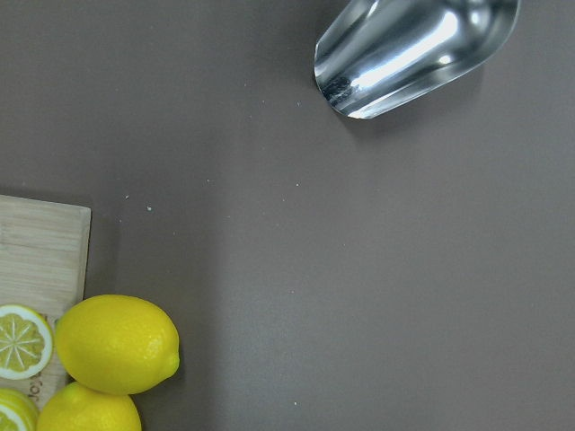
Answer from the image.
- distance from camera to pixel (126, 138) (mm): 325
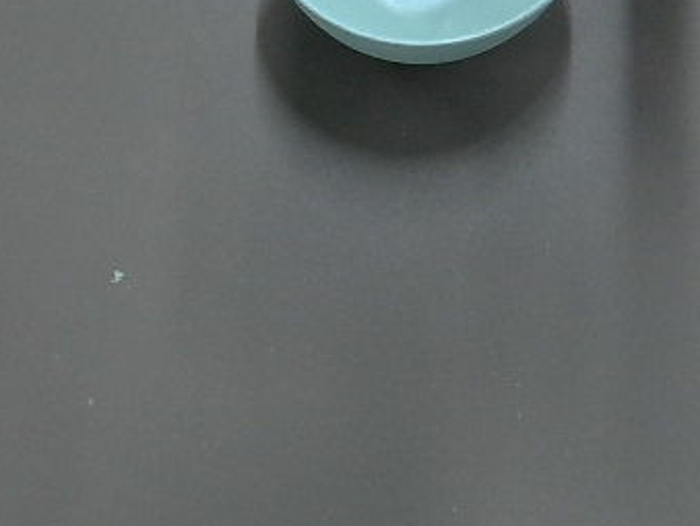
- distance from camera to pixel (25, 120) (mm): 417
